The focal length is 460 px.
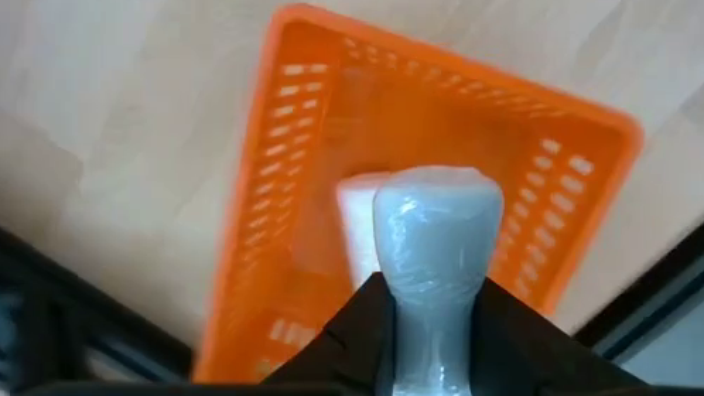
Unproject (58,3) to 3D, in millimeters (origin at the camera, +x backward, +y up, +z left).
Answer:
(-185, 75, 114)

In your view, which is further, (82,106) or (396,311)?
(82,106)

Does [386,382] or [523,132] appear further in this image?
[523,132]

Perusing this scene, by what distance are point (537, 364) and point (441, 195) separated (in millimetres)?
34

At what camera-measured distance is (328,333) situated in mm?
73

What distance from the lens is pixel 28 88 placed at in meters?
0.196

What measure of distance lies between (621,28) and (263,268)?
0.574 feet

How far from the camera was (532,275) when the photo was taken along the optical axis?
0.165 m

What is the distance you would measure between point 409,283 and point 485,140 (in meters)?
0.120

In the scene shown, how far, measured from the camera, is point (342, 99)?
0.621 ft

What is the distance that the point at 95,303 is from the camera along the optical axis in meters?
0.225

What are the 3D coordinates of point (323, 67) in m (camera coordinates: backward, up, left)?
(-0.168, 0.047, 0.010)

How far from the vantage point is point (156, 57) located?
0.625 ft

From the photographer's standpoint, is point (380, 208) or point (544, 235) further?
point (544, 235)

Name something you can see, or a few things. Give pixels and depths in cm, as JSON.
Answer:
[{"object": "shallow orange plastic tray", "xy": [301, 167], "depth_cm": 19.1}, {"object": "small white cylindrical roll", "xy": [434, 260], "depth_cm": 8.5}]

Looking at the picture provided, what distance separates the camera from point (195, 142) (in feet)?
0.664

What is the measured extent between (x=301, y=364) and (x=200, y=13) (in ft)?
0.534

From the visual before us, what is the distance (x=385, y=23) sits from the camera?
0.183 meters
